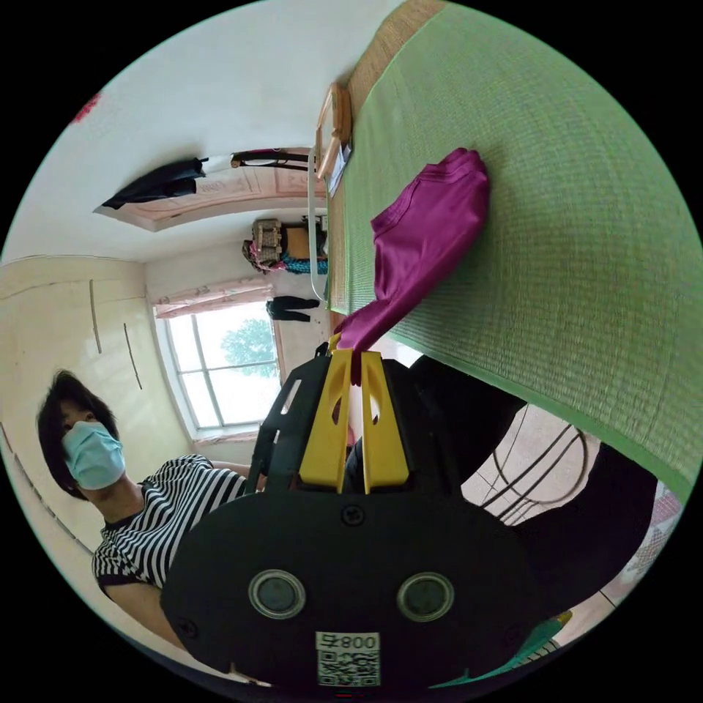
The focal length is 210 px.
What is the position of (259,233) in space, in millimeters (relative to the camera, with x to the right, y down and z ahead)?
(-1333, -1765, 2383)

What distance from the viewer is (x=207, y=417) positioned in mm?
4419

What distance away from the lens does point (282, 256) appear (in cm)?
273.8

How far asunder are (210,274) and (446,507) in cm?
444.5

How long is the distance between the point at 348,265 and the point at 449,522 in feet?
3.067

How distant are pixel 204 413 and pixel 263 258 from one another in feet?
13.876

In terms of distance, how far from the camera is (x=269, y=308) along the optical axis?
3.709 meters

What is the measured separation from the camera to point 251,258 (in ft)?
9.182

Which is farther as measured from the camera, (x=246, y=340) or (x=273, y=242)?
(x=246, y=340)

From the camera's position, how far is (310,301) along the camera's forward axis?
3948 millimetres

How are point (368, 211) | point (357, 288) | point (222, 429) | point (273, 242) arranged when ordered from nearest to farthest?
point (368, 211) → point (357, 288) → point (273, 242) → point (222, 429)

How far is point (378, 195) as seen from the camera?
488 millimetres

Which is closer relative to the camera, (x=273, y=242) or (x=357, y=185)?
(x=357, y=185)

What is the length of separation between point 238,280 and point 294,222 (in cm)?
152.3

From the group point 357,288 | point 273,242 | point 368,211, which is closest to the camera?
point 368,211

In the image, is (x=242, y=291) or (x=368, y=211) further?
(x=242, y=291)

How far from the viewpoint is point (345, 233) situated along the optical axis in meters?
0.840

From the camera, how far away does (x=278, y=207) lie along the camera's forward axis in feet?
6.917

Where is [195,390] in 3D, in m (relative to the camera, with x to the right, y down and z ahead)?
(-3.866, 0.755, 4.090)

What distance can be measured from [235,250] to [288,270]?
1.114 m

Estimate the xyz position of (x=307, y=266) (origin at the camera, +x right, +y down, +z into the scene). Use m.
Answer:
(-0.766, -1.499, 3.060)

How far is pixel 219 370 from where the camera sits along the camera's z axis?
4.117m

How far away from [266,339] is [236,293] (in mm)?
1178
